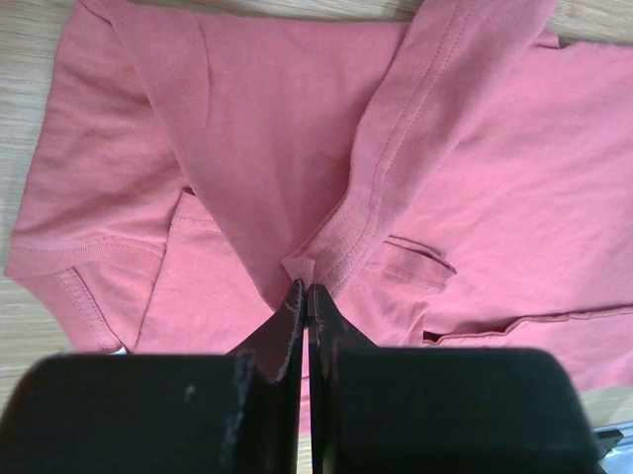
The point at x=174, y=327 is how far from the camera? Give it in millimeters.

Approximately 260 millimeters.

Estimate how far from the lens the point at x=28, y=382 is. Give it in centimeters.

About 3.2 centimeters from the camera.

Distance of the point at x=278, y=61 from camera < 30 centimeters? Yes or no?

yes

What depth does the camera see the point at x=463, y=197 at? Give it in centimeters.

That's 26.1 centimeters.

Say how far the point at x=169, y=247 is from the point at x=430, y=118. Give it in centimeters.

Just about 16.3 centimeters.

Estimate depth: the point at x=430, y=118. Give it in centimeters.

Depth: 20.4 centimeters.

